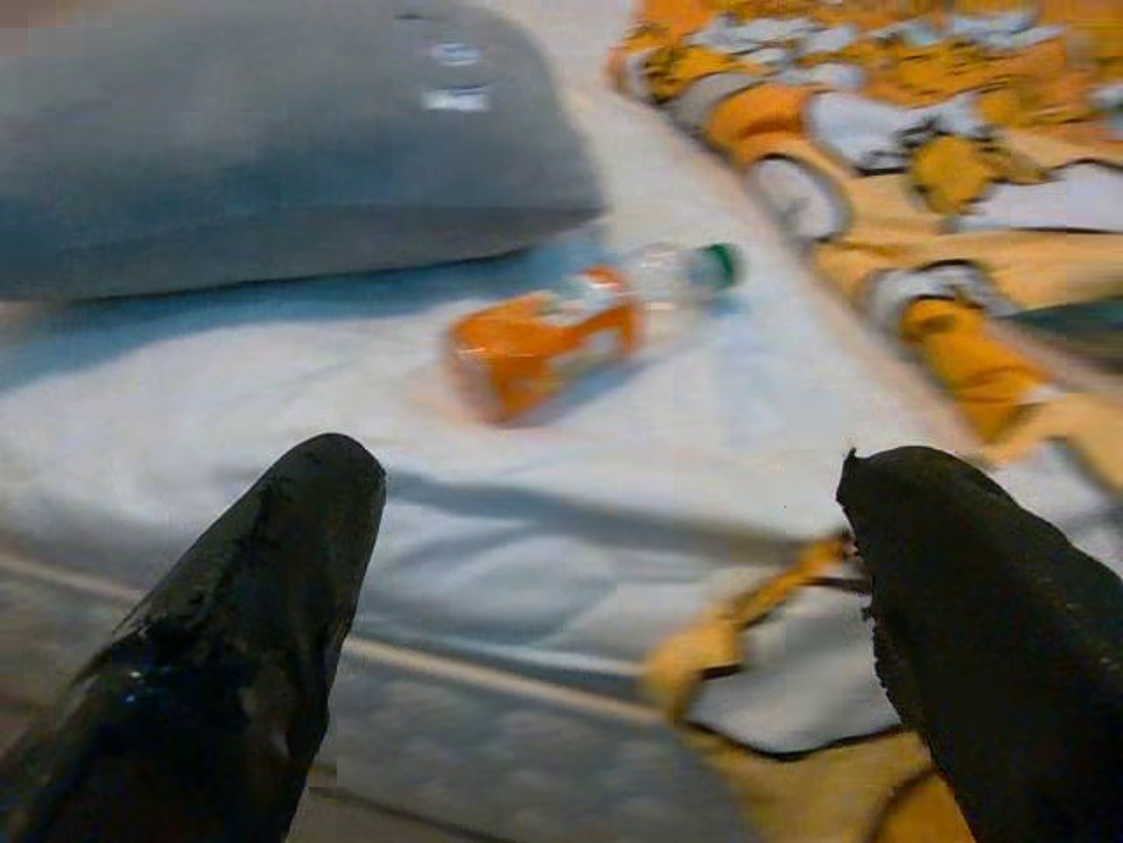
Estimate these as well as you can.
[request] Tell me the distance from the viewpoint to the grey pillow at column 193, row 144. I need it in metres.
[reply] About 0.386 metres.
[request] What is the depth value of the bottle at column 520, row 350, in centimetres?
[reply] About 36.1 centimetres.
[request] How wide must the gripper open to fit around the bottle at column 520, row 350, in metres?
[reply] About 0.051 metres.
